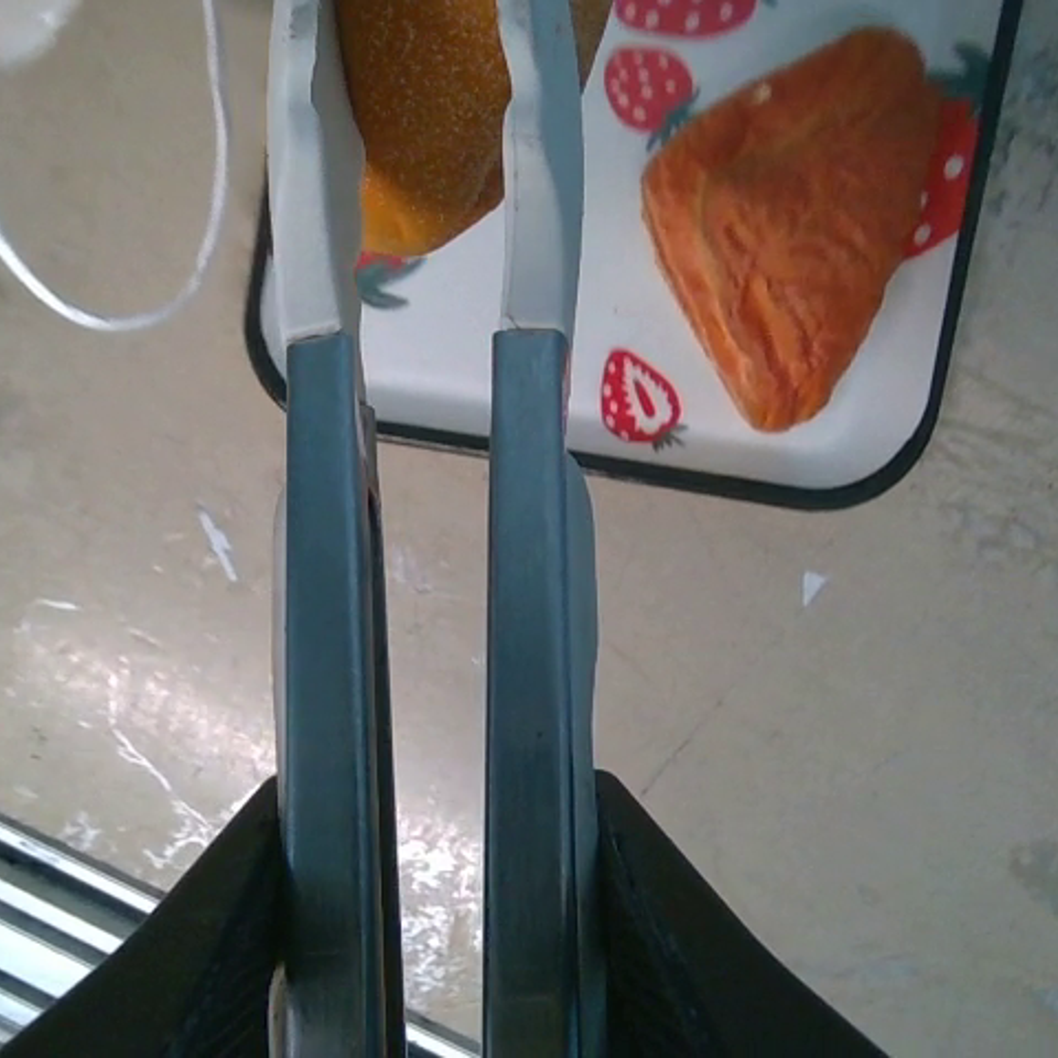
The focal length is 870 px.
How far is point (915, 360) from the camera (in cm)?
32.0
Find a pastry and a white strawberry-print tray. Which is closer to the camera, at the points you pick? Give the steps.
Pastry: at (783, 199), depth ~ 28.9 cm
White strawberry-print tray: at (655, 417), depth ~ 34.1 cm
Depths: 28.9 < 34.1
Closer: pastry
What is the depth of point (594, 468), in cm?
33.9
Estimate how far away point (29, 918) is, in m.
0.381
